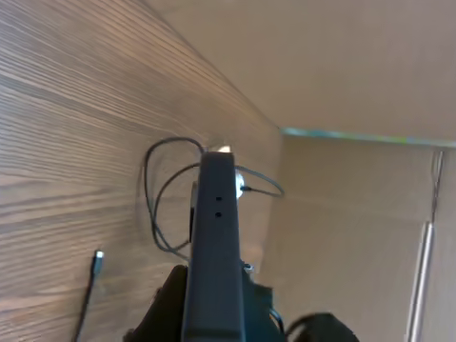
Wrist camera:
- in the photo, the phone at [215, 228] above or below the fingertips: above
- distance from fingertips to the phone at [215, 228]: 2cm
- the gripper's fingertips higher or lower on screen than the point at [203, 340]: higher
